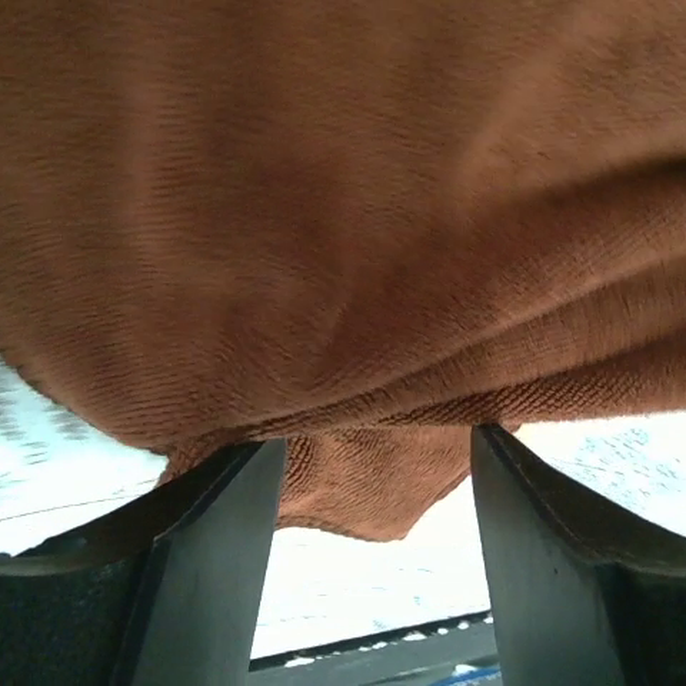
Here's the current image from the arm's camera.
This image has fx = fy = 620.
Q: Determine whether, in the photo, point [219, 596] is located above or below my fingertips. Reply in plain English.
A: Point [219, 596] appears below the fingertips in the photo.
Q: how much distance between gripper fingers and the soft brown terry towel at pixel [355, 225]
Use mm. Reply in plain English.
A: 54 millimeters.
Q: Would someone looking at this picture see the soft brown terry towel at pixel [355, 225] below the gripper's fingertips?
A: No.
